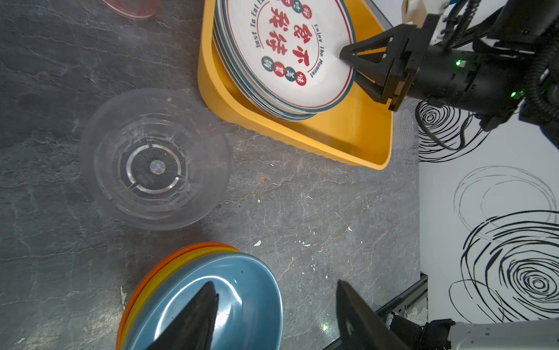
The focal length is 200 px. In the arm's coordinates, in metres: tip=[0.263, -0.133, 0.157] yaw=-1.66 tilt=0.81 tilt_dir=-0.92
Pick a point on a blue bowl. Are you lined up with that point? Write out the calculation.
Blue bowl: at (242, 303)
Spot straight below the gripper: (222, 255)
Gap right in the picture ~ 0.034 m
Gap up in the picture ~ -0.057 m
Picture right, in the arm's axes = (cos(yaw), sin(yaw)) = (cos(-1.66), sin(-1.66)) = (-0.089, -0.996)
Picture up, in the arm's axes = (-sin(yaw), cos(yaw)) = (0.996, -0.089)
Move = gap right * picture right + gap up * picture up = 0.034 * (-0.089, -0.996) + (-0.057) * (0.996, -0.089) = (-0.060, -0.029) m
Target = tip + move = (0.263, -0.133) + (-0.060, -0.029) = (0.203, -0.162) m
Length of the move = sqrt((-0.060)**2 + (-0.029)**2) = 0.067 m
Lined up (within 0.02 m)? 0.067 >= 0.02, so no
